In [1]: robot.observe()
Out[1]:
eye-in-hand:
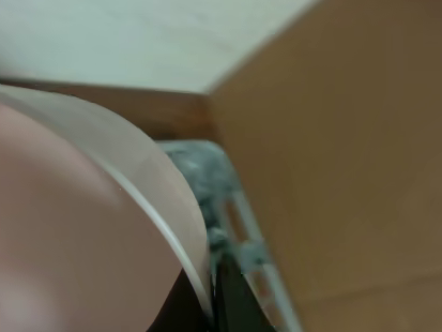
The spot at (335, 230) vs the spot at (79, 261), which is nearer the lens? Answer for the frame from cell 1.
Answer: The spot at (79, 261).
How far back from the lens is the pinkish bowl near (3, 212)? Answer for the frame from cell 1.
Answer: 5.4 inches.
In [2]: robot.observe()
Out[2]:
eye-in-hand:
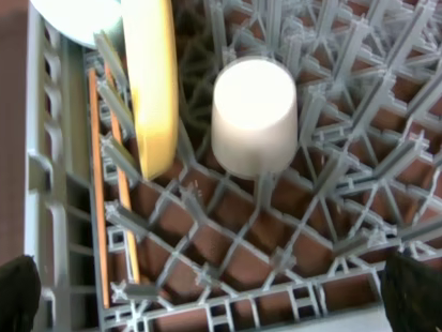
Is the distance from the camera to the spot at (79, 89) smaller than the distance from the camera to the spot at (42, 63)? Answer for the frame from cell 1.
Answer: No.
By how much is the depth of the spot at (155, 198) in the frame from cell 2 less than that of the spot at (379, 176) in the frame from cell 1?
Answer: 6.0 inches.
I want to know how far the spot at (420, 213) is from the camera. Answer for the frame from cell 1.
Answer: 18.0 inches.
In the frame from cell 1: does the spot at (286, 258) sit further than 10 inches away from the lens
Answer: Yes.
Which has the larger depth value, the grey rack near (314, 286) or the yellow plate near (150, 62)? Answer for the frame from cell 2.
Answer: The grey rack.
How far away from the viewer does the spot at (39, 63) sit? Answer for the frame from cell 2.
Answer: 11.0 inches.
